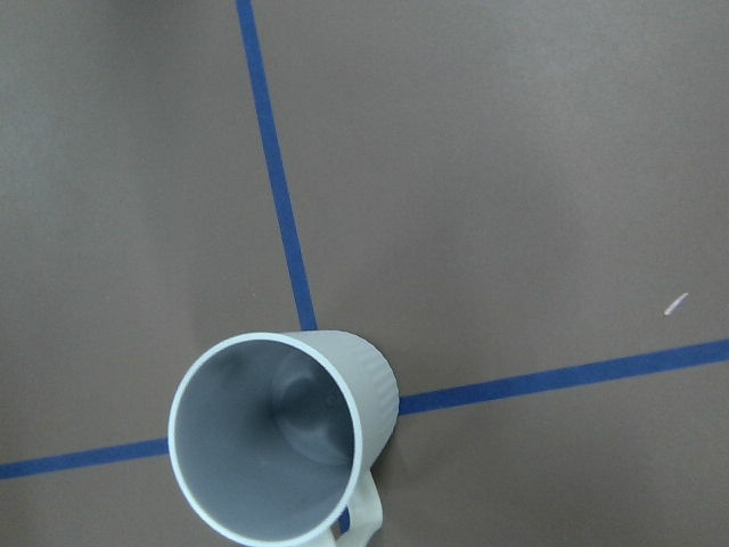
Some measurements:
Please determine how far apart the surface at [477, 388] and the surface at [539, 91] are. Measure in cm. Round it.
About 16 cm, straight-line.

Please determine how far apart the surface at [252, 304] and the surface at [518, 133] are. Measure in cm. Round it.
About 18 cm, straight-line.

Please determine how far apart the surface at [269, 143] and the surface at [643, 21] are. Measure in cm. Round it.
About 21 cm, straight-line.

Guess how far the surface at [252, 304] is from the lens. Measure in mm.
312 mm or so.

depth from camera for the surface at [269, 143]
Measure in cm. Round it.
Looks like 31 cm.

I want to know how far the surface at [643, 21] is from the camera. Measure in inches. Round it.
Roughly 11 in.

